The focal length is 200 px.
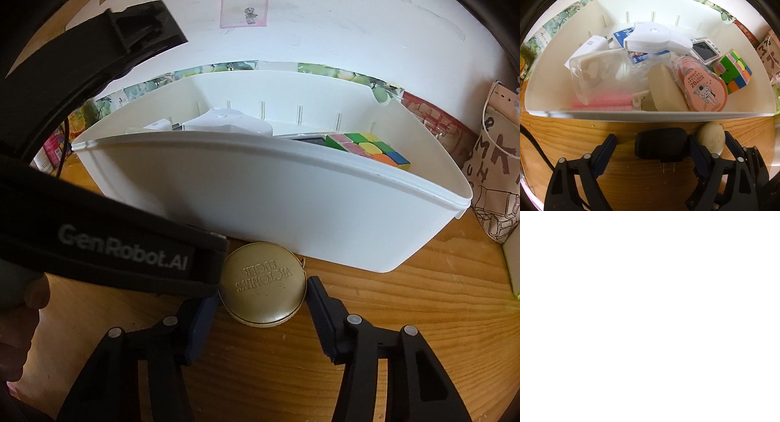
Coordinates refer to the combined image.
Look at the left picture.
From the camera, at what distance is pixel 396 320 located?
0.347ft

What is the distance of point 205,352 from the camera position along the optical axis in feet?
0.326

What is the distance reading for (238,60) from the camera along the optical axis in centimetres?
22.2

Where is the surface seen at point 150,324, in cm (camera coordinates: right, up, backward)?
(-7.4, -6.3, -10.7)

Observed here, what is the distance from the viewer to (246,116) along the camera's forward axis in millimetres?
179

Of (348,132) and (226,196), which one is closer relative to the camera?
(226,196)

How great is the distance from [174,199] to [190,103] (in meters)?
0.239

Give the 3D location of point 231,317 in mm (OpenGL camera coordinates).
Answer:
(-20, -54, -114)

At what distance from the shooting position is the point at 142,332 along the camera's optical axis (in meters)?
0.068

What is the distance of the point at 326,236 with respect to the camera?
0.363 feet

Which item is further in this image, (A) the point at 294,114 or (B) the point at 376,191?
(A) the point at 294,114

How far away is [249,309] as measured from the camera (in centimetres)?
10.2

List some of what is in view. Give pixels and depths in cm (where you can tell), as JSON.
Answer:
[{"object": "round gold tin", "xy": [262, 284], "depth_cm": 10.9}, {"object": "printed fabric bag", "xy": [497, 175]}, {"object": "bin", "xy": [260, 201], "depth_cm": 10.3}]

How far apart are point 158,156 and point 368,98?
0.276 m

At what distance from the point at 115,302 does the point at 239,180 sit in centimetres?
12.9

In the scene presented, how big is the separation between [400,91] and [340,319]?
0.300 meters

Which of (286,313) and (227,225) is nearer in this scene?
(286,313)

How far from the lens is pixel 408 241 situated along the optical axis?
9.1 cm
